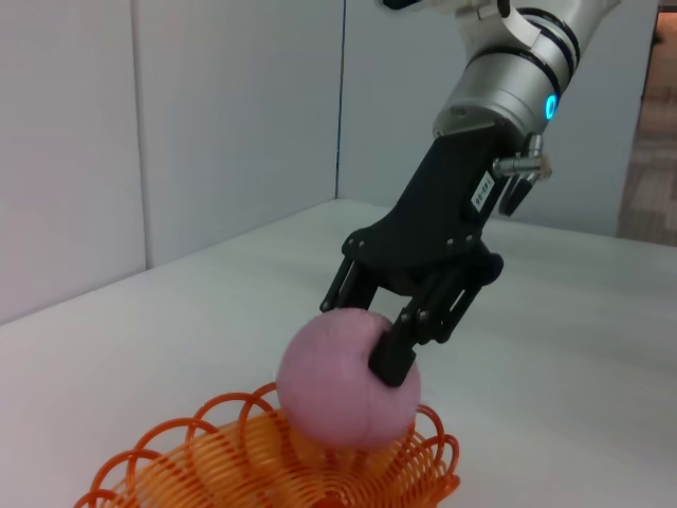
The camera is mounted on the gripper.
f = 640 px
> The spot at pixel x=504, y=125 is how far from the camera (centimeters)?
30.5 centimeters.
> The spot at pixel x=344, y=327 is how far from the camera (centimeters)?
28.1 centimeters.
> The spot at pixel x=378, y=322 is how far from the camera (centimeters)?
28.4 centimeters.
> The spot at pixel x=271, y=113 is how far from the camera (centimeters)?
74.8 centimeters.
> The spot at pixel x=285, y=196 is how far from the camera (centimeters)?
80.7 centimeters.
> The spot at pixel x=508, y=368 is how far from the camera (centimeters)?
44.6 centimeters.
